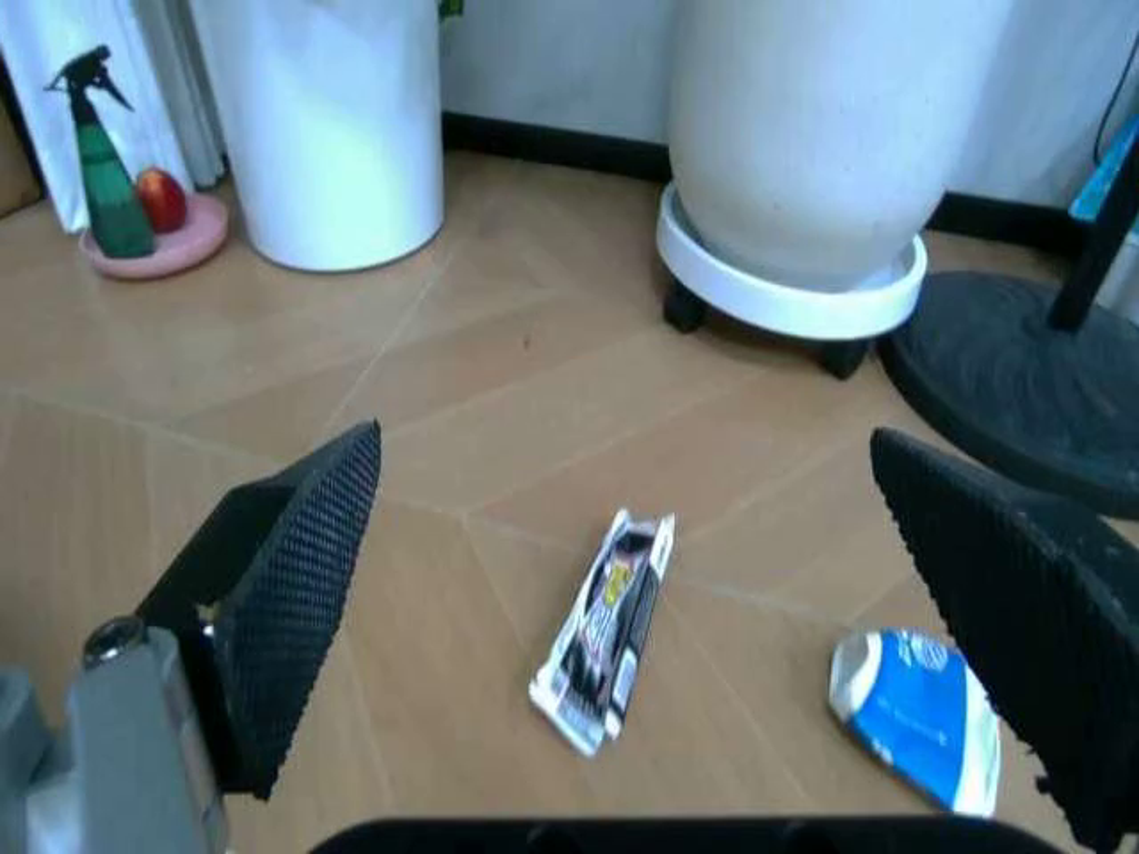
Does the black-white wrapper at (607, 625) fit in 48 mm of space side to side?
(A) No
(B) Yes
A
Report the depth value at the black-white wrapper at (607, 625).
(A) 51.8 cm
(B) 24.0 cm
A
